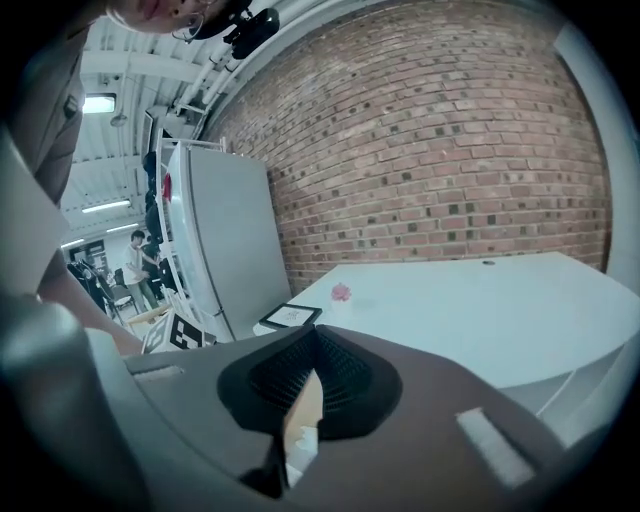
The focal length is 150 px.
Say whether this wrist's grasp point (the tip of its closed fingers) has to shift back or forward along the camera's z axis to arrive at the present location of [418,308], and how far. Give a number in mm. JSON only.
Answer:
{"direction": "forward", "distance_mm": 225}

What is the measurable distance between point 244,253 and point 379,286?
26.41 inches

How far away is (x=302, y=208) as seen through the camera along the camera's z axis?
35.61 inches

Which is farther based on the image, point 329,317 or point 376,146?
point 376,146

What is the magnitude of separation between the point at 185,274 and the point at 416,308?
113.1cm

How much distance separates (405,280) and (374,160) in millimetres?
549

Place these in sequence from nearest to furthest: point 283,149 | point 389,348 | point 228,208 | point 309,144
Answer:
point 389,348, point 228,208, point 309,144, point 283,149

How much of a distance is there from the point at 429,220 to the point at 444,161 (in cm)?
26.4

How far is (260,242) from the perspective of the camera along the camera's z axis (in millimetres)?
859

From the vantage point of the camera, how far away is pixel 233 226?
71.2cm

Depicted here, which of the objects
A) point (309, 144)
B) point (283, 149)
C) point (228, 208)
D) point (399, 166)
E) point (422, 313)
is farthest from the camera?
point (283, 149)

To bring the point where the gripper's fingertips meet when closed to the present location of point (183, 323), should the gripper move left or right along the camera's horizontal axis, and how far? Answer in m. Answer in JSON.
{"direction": "left", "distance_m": 0.179}

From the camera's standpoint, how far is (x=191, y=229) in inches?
21.01

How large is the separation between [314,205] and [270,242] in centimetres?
35.4

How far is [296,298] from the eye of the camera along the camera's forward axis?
53.6cm

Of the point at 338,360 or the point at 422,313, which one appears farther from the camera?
the point at 422,313

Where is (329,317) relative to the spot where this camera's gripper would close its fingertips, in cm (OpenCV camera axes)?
(3.6, 11.5, 27.7)

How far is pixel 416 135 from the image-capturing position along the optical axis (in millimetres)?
492

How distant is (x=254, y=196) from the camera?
0.827m

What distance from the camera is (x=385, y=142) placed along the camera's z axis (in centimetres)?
57.2

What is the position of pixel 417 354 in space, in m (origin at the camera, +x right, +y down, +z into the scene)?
(0.052, 0.053, 0.062)

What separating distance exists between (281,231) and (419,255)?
33.68 inches

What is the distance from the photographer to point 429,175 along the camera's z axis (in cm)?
51.9

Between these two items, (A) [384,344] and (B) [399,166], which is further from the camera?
(B) [399,166]

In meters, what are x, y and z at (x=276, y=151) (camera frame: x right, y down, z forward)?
(-0.285, -0.695, 0.898)

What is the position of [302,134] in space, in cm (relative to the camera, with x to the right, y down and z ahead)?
(-9.6, -71.4, 76.9)

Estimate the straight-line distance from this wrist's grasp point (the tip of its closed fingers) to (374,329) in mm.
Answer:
263
